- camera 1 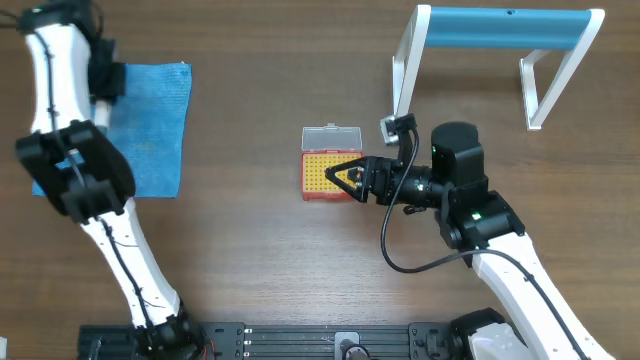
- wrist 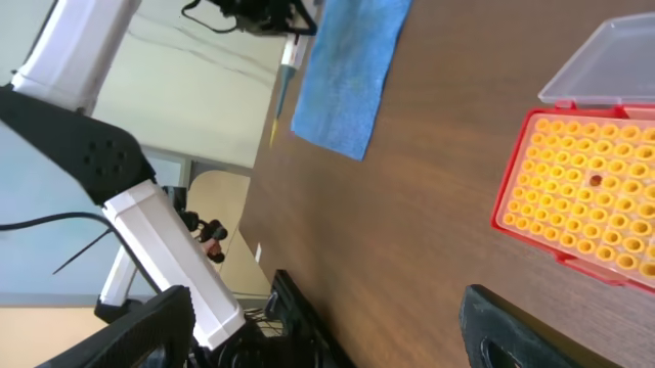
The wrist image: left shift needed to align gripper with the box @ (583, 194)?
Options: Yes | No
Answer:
No
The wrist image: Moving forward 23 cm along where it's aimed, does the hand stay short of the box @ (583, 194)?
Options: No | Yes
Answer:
No
